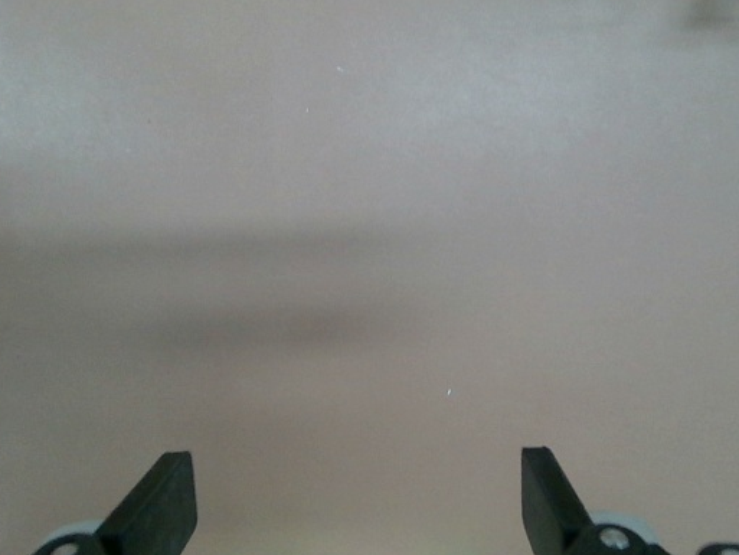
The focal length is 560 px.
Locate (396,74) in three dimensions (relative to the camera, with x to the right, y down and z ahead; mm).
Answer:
(29, -211, 569)

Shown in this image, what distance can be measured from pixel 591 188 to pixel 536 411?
0.263 m

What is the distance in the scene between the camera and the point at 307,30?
0.565 meters

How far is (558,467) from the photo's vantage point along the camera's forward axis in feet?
0.437

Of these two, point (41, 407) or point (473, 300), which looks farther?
point (41, 407)

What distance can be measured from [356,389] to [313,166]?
0.850 feet

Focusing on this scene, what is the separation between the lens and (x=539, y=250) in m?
0.601

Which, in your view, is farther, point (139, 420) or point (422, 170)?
point (139, 420)

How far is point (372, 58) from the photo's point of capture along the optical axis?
0.567 meters

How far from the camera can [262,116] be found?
1.932 feet

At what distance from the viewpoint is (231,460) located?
0.685 m

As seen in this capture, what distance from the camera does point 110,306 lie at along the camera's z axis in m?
0.651

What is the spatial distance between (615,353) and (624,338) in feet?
0.068

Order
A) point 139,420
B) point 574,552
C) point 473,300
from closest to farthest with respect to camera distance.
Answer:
1. point 574,552
2. point 473,300
3. point 139,420

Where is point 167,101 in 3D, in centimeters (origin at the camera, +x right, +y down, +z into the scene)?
(-21.3, -18.7, 59.2)

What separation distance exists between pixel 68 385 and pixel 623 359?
0.646 m

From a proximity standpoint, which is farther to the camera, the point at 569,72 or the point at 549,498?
the point at 569,72

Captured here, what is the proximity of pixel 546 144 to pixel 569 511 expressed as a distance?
1.698ft

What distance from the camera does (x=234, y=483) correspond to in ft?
2.272

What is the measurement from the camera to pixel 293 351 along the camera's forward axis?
648 millimetres

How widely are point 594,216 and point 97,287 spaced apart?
560 millimetres

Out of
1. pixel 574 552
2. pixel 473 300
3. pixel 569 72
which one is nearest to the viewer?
pixel 574 552

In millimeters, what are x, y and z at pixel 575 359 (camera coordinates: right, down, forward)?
(235, 93, 627)
